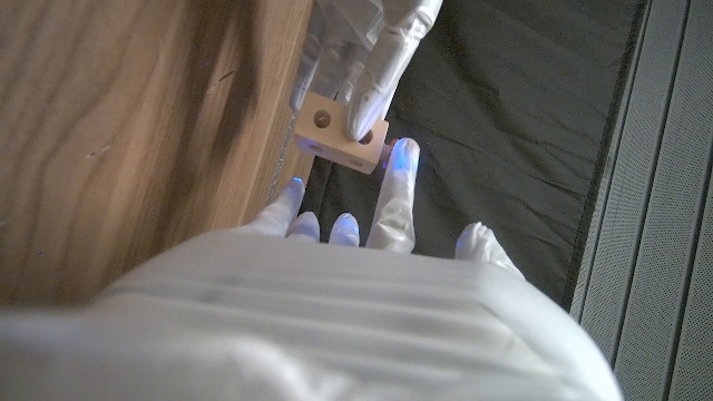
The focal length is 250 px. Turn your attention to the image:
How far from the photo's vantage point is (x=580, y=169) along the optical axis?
73.3cm

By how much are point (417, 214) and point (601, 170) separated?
577 mm

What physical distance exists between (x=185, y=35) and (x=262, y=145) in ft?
0.53

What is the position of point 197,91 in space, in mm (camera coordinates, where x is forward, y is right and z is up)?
(181, -120, 79)

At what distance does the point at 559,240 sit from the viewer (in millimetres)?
717

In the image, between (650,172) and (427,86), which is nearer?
(427,86)

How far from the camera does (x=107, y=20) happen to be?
0.11m

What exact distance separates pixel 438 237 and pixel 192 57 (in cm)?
63.3

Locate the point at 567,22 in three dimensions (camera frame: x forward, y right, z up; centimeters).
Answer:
(74.4, 62.0, 51.8)

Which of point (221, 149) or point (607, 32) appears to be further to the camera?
point (607, 32)

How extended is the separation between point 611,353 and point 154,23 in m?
1.76

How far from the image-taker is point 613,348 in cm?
113.9

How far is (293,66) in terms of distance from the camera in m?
0.34

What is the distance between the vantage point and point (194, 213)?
217 mm

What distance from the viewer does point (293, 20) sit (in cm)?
30.2

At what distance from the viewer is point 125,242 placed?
0.15 meters

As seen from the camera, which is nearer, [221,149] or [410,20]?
[410,20]
